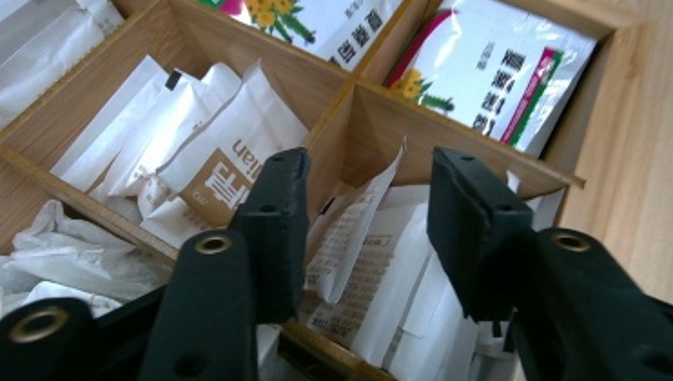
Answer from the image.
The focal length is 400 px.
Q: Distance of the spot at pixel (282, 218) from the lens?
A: 6.9 cm.
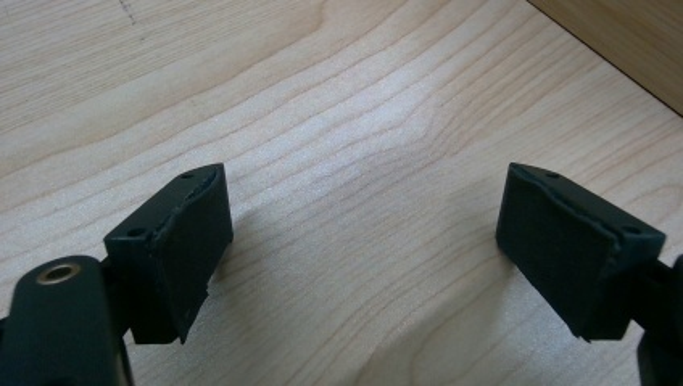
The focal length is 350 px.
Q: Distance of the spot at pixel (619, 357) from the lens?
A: 8.8 cm.
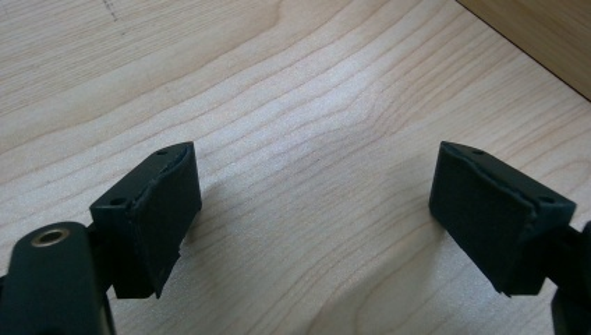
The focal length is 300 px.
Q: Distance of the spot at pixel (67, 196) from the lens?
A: 10.0 cm.
